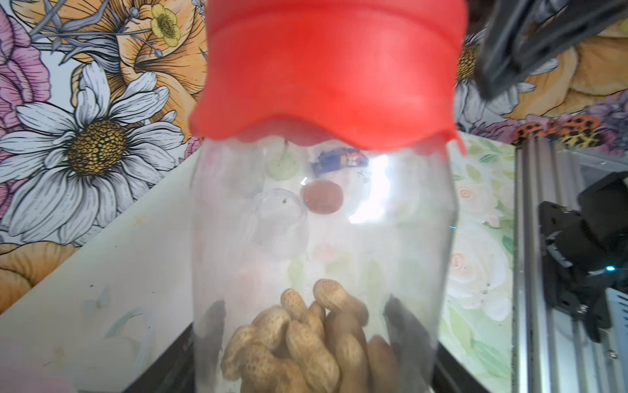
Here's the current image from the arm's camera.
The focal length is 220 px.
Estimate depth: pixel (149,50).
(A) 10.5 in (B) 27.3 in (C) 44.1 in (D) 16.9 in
D
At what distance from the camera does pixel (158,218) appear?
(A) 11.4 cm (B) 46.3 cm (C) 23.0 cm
B
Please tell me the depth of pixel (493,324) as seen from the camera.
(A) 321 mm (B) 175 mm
A
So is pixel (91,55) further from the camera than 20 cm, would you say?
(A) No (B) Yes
B
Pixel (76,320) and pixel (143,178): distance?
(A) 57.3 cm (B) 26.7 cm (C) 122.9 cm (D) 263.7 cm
B
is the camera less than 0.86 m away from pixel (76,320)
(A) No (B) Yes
B
